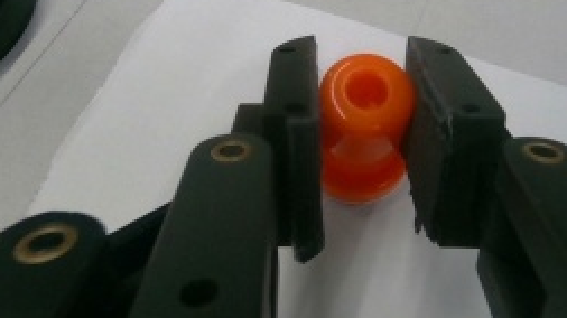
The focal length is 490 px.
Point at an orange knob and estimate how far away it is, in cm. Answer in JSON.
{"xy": [368, 99], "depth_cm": 10.1}
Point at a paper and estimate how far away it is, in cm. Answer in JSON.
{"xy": [382, 305], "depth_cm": 10.2}
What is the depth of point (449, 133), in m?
0.079
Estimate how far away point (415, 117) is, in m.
0.095
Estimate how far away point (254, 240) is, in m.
0.057
